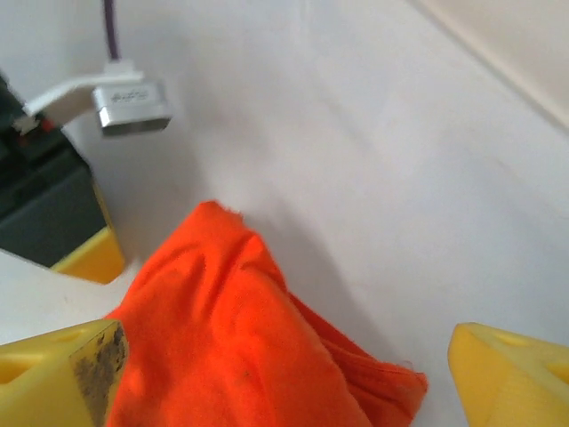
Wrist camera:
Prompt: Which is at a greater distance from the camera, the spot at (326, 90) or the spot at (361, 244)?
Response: The spot at (326, 90)

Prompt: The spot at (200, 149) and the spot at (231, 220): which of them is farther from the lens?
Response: The spot at (200, 149)

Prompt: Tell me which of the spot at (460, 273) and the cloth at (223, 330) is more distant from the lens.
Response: The spot at (460, 273)

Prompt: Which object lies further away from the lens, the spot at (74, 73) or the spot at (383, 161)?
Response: The spot at (74, 73)

